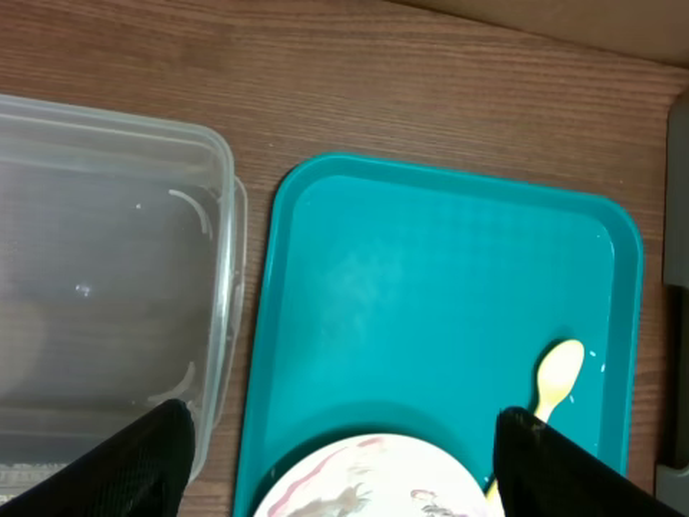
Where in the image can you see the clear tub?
(43,273)

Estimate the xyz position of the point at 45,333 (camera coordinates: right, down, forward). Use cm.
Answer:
(-20.1, 5.1, 31.1)

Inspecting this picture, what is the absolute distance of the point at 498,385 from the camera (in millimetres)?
368

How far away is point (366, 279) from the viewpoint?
0.35 metres

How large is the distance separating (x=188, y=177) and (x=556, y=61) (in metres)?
0.32

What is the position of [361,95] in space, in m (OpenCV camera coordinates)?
(0.013, -0.126, 0.361)

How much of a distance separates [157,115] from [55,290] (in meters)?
0.14

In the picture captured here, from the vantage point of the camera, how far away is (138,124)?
23.1cm

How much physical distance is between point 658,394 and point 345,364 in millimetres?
277

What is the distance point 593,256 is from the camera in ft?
1.28

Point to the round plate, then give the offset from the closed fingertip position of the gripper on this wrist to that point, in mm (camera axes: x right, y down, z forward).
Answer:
(366, 481), offset (16, 121, 226)

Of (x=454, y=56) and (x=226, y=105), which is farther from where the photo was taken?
(x=454, y=56)

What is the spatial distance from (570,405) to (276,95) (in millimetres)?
339

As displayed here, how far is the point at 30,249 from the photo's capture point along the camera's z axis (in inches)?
12.27

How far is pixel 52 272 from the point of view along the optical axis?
313 millimetres

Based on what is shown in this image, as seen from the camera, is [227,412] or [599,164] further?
[599,164]

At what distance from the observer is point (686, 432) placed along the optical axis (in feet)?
1.23

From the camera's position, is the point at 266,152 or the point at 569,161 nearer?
the point at 266,152

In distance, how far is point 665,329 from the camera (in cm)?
40.2
